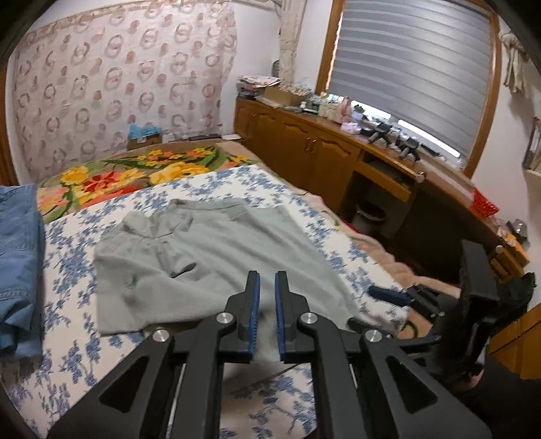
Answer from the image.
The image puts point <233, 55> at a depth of 60.9 inches.
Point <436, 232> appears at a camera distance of 23.6 inches.
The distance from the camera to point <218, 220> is 13.2 inches.
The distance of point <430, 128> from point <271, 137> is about 52.0 inches.
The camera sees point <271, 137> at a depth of 67.4 inches.
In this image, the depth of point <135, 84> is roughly 48.1 inches.
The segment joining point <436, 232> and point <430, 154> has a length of 31.0 inches.
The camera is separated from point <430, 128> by 40.1 inches.
